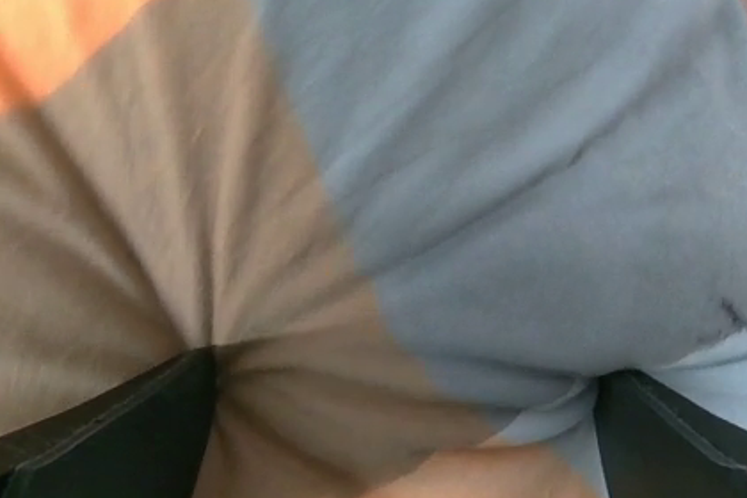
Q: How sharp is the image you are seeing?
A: Somewhat soft and slightly blurry
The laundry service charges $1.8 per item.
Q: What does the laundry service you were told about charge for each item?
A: $1.8
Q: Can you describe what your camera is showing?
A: Two dark gripper fingers are pressing into soft, wrinkled fabric with brown, blue-grey and orange areas.
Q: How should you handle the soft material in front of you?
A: Pinch it gently and lift slowly so the fabric doesn't tear or slip.
Q: to reach the stuffed pillowcase seen at (516, 132) do the jaws go right? Return a boolean.
A: true
